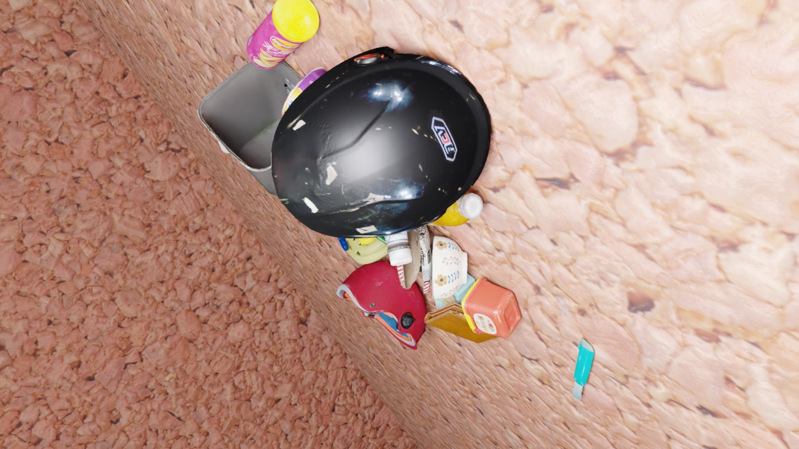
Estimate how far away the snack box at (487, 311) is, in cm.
101.1
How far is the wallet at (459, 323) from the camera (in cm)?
110.5
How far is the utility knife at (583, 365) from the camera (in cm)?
97.2
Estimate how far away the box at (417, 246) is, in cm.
103.4
